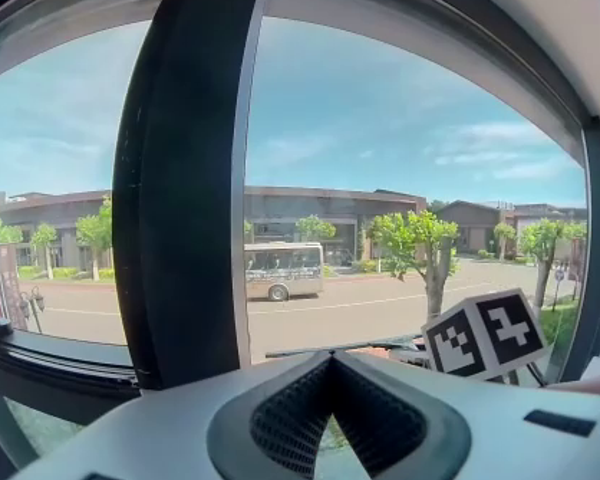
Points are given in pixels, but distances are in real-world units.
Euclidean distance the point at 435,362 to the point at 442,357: 12 millimeters.
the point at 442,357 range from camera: 153 millimeters.
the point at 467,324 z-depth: 139 millimeters.
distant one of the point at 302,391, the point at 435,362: The point at 435,362.
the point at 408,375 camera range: 70 millimeters.
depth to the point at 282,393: 69 millimeters.
